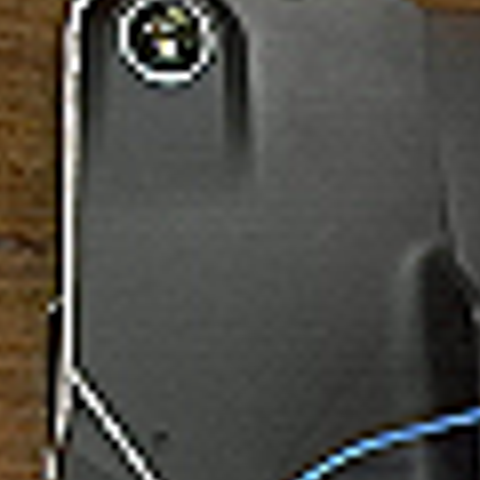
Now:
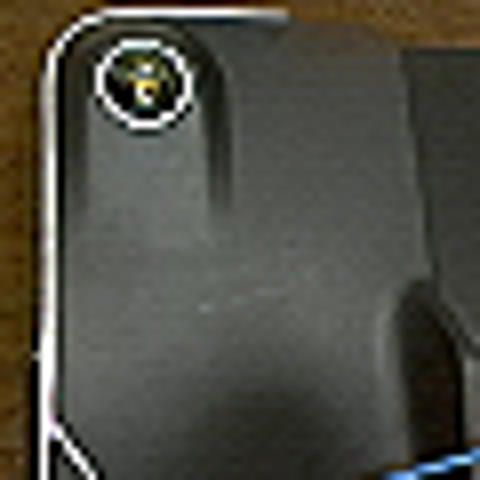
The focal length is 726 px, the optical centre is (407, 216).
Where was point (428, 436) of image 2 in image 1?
[442, 390]
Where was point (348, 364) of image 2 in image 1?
[361, 322]
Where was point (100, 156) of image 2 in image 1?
[122, 110]
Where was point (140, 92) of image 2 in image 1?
[160, 43]
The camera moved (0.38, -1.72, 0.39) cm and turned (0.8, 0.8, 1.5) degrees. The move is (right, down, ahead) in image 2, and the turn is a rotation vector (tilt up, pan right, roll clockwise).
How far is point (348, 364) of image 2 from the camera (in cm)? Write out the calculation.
Match in image 1: (361, 322)
Lens distortion: small
Corrected for the turn = (361, 322) rotated by (-0.8, -0.8, -1.5) degrees = (354, 334)
Shift in y = 334 − 364 = -30 px
Pixels from centre = 334 − 216 = 118 px
Depth = (focal length × move down − pixels from centre × move ahead) / shift = (726 × (-1.72) − 118 × 0.39) / (-30) = (-1248.72 − 46.02) / (-30) = -1294.74 / (-30) = 43.2 cm
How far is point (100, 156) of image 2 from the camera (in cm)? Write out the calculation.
Match in image 1: (122, 110)
Lens distortion: small
Corrected for the turn = (122, 110) rotated by (-0.8, -0.8, -1.5) degrees = (108, 127)
Shift in y = 127 − 156 = -29 px
Pixels from centre = 127 − 216 = -89 px
Depth = (focal length × move down − pixels from centre × move ahead) / shift = (726 × (-1.72) − (-89) × 0.39) / (-29) = (-1248.72 − (-34.71)) / (-29) = -1214.01 / (-29) = 41.9 cm
